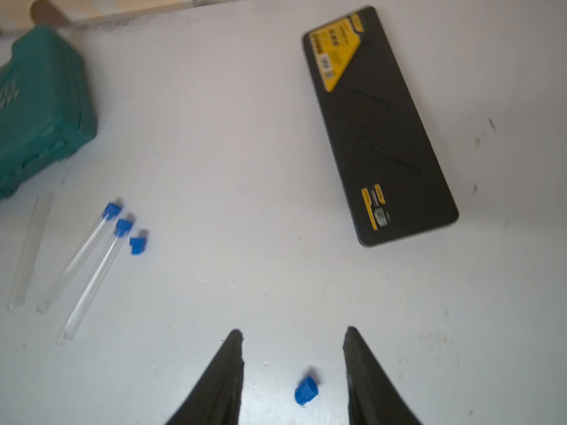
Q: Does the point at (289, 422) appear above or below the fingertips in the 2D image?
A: below
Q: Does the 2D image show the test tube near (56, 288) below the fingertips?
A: no
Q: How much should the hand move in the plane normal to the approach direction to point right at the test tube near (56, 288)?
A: left: 315 millimetres; down: 147 millimetres
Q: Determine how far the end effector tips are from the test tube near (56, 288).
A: approx. 391 millimetres
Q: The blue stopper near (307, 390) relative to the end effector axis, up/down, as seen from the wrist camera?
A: down: 154 millimetres
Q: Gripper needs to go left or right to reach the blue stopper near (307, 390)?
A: right
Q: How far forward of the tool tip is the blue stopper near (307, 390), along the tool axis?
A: approx. 66 millimetres
